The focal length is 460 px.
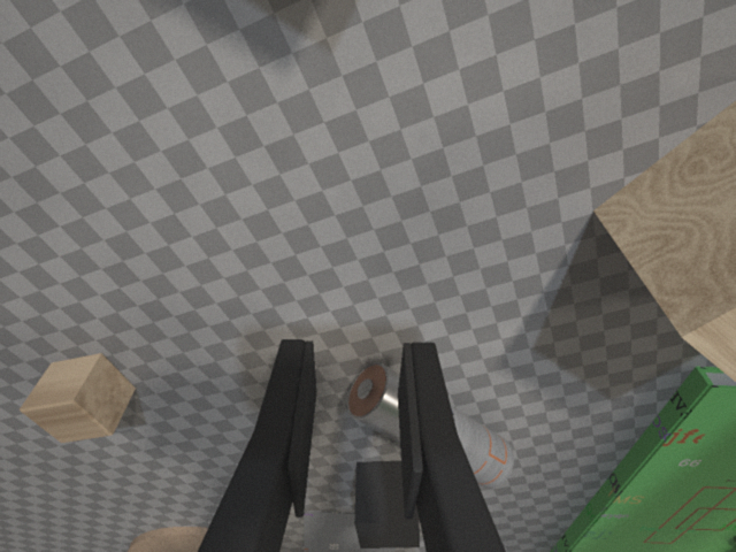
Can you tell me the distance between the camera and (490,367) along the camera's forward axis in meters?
0.166

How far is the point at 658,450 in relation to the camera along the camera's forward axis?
0.183 metres

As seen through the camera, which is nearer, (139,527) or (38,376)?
(38,376)

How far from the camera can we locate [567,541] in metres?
0.253

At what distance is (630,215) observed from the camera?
112mm

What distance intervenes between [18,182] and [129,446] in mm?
131

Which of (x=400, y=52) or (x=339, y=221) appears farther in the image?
(x=339, y=221)

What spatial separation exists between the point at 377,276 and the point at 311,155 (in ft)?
0.140

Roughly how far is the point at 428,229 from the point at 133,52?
8.2cm

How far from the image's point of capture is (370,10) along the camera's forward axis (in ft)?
0.308

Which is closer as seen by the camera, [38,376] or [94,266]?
[94,266]

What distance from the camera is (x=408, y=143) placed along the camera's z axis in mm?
112

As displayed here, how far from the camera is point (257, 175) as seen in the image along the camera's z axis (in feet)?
0.387

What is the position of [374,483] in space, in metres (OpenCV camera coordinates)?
(0.003, 0.091, 0.201)

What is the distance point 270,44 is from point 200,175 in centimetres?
3.8

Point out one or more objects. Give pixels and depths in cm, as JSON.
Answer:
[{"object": "battery", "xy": [383, 416], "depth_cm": 15.1}, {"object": "cube", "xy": [79, 398], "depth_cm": 14.9}, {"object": "card", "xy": [332, 533], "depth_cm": 25.8}]

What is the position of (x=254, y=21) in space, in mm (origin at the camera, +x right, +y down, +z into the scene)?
(-24, -53, 95)

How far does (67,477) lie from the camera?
222 mm
